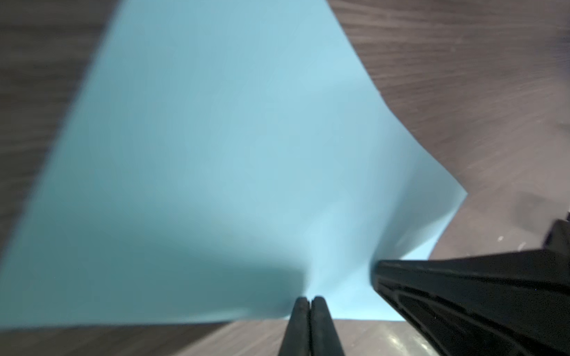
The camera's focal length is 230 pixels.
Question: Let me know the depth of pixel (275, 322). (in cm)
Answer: 10.6

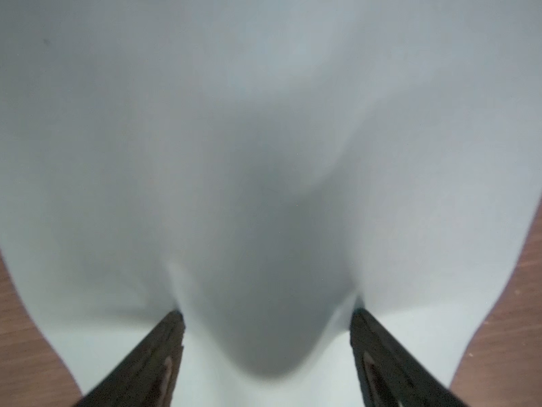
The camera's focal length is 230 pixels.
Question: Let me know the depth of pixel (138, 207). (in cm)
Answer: 7.3

